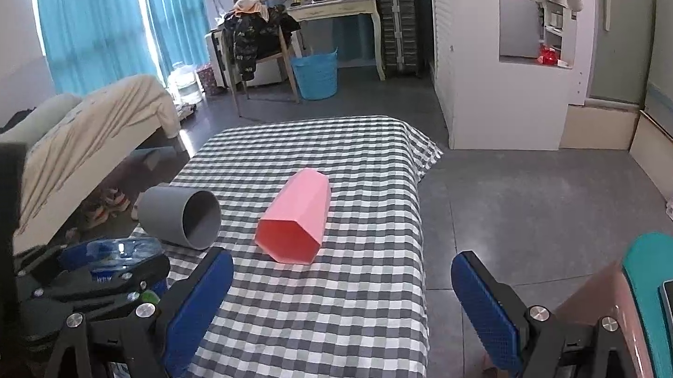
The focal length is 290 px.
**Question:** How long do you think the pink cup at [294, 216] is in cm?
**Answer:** 10.8 centimeters

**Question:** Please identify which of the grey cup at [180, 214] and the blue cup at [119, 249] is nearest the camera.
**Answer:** the blue cup

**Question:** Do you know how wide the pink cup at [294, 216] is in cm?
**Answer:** 5.7 centimeters

